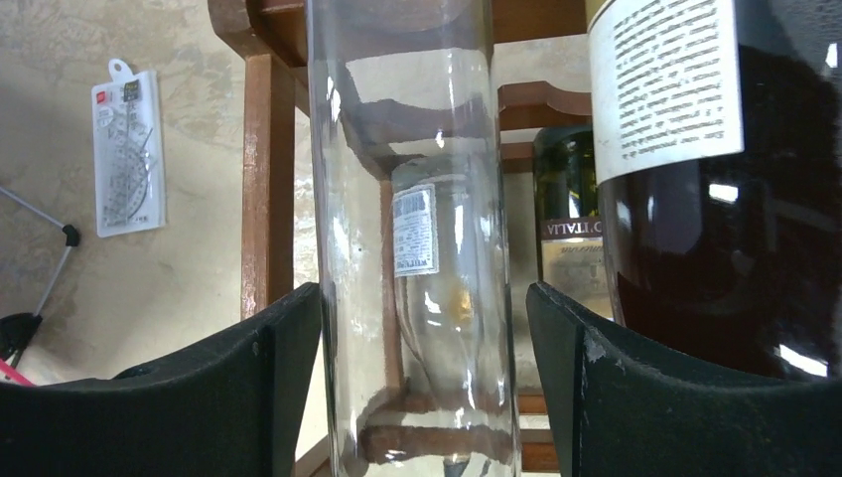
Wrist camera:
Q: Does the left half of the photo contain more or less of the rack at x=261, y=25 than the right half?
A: more
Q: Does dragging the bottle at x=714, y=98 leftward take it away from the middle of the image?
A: no
